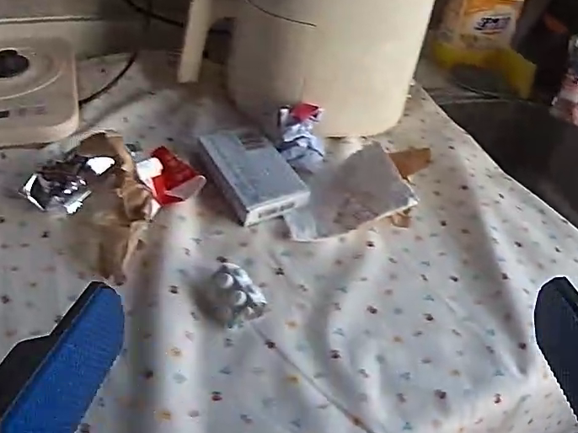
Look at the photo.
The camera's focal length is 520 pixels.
In this frame rotated by 180 degrees, is the red-and-white packet at (172,174) to the left or right of the crumpled paper ball?
right

If you're looking at the silver wrapper in the image and want to look at the red-and-white packet at (172,174) next, which way do you shift your gaze, right or left?
right

If a robot misplaced the pill blister onto the cream air fryer's location, which direction in the image fixes it, right or left?
left

Sweeping your eyes right to left across the picture, which one do you see second, the silver wrapper or the cream air fryer?
the silver wrapper

Suppose the induction plate at (3,98) gets nudged to the right in the picture; would it end up more centred?
yes

To drag the induction plate at (3,98) toward the centre of the photo, which way should it be pulled, right or left?
right

